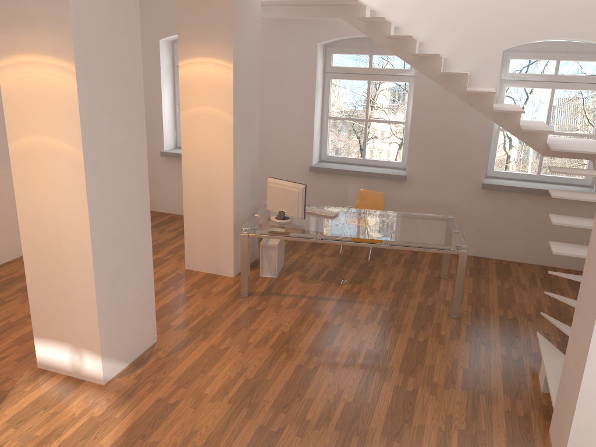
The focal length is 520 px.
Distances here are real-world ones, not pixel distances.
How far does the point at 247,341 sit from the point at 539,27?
480cm

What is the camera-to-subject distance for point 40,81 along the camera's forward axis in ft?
10.9

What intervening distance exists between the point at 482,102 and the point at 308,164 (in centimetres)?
251

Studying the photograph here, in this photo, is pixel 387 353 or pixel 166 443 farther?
pixel 387 353

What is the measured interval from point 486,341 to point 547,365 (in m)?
0.72

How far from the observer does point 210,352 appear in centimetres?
438

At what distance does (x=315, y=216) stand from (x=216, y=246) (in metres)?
1.19

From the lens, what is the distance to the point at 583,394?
9.61 feet

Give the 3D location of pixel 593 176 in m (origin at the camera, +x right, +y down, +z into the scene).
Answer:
(2.79, -0.45, 4.88)

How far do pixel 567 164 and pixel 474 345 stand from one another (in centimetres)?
480

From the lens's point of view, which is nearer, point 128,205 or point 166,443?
point 166,443

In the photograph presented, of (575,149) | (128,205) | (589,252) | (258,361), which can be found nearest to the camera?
(589,252)

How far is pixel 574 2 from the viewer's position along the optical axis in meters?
5.74

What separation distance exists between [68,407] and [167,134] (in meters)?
5.15

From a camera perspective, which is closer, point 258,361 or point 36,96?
point 36,96

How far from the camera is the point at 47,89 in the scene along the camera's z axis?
3.33 m

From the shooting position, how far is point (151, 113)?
7.88 meters

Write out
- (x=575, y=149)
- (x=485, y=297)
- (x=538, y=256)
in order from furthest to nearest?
(x=538, y=256)
(x=485, y=297)
(x=575, y=149)

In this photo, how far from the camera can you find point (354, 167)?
7189 millimetres

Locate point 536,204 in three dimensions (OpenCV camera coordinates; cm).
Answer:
(298, -24, 644)

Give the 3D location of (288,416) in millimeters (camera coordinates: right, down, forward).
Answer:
(-67, 1354, 3622)

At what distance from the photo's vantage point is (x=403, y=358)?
4.39m

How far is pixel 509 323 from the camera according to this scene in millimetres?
5070
